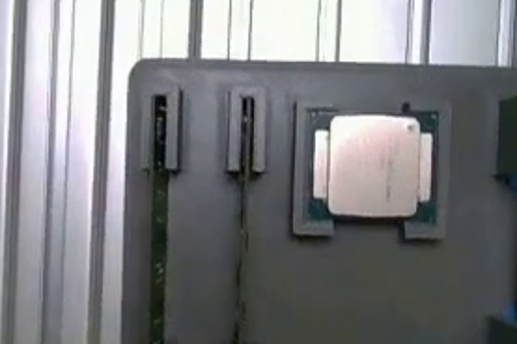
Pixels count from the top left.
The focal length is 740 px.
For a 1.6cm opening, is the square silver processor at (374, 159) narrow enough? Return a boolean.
false
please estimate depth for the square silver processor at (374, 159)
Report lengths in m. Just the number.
0.305
